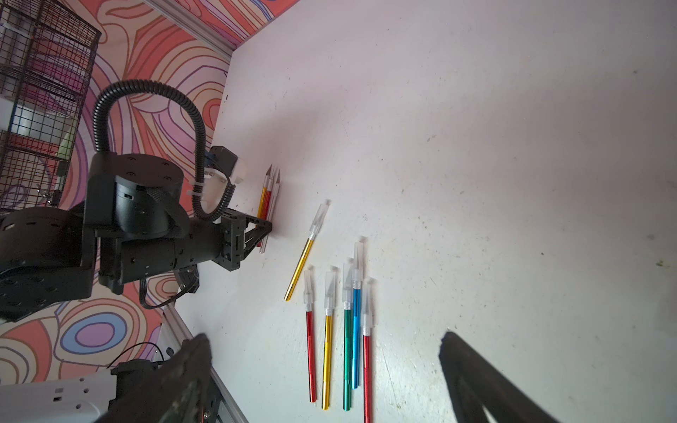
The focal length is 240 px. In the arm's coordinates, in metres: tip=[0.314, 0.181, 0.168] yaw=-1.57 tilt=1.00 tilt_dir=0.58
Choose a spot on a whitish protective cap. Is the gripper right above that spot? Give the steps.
Whitish protective cap: at (367, 309)
Spot straight below the gripper: (445, 319)
Error right in the image: about -0.076 m
Error up in the image: about 0.005 m
Image right, in the arm's axes = (cos(yaw), sin(yaw)) = (cos(-1.57), sin(-1.57)) = (0.001, -1.000)
Image up, in the arm's axes = (-sin(yaw), cos(yaw)) = (1.000, 0.001)
Move = error right * image right + error up * image up = -0.076 * (0.001, -1.000) + 0.005 * (1.000, 0.001) = (0.005, 0.076) m
New position = tip + move = (0.314, 0.181) + (0.005, 0.076) = (0.319, 0.257) m
Distance to move = sqrt(0.005^2 + 0.076^2) = 0.076 m
Lined up (within 0.02 m)? 0.076 >= 0.02, so no
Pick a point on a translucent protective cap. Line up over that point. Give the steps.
Translucent protective cap: at (318, 219)
Spot straight below the gripper: (445, 319)
Error right in the image: about -0.153 m
Error up in the image: about 0.113 m
Image right, in the arm's axes = (cos(yaw), sin(yaw)) = (cos(-1.57), sin(-1.57)) = (0.001, -1.000)
Image up, in the arm's axes = (-sin(yaw), cos(yaw)) = (1.000, 0.001)
Move = error right * image right + error up * image up = -0.153 * (0.001, -1.000) + 0.113 * (1.000, 0.001) = (0.113, 0.153) m
New position = tip + move = (0.314, 0.181) + (0.113, 0.153) = (0.427, 0.334) m
Distance to move = sqrt(0.113^2 + 0.153^2) = 0.190 m
Already lined up (within 0.02 m)? 0.190 >= 0.02, so no
